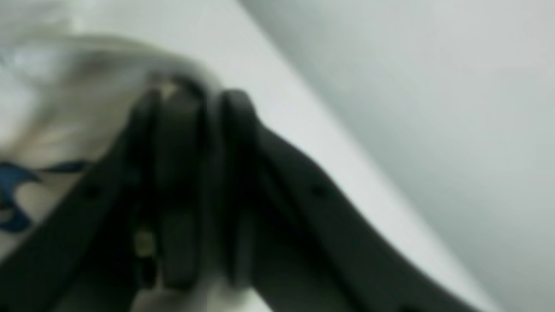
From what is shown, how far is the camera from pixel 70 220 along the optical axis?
0.074 m

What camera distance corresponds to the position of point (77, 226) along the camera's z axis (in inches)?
2.85

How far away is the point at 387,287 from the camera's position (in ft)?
0.213

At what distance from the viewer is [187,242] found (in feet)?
0.309

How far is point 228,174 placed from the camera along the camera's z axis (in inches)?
3.77

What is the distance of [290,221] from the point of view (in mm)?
80

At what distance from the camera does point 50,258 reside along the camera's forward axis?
0.065 m

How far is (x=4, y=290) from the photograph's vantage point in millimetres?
58

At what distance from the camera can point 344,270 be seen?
0.220 feet
